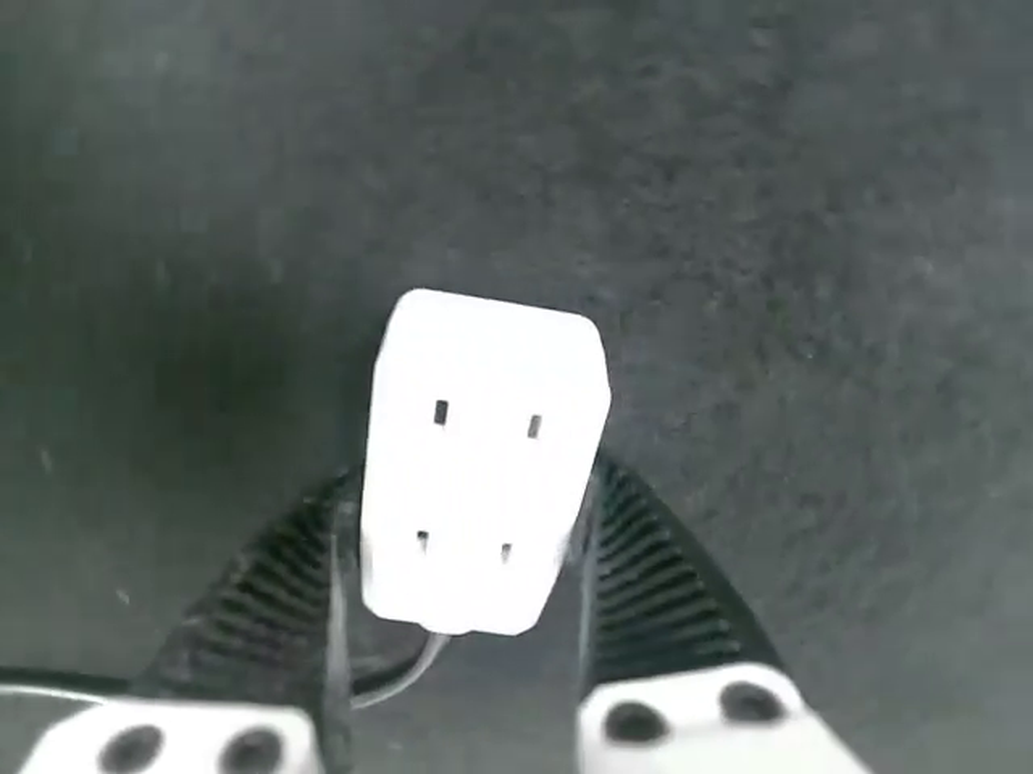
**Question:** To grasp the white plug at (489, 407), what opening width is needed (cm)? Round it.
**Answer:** About 3 cm.

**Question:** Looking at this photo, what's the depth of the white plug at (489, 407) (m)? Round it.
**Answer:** About 0.10 m.

